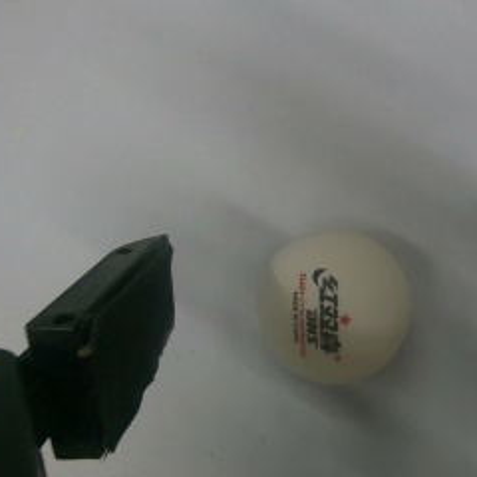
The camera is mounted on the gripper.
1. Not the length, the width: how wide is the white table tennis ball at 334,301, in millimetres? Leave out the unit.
36
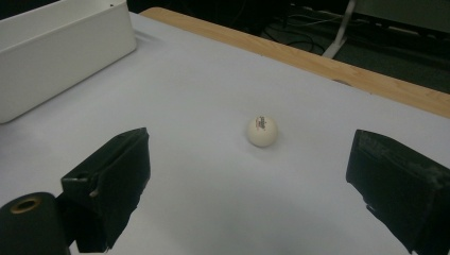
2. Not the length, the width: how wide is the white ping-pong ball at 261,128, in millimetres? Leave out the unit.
36
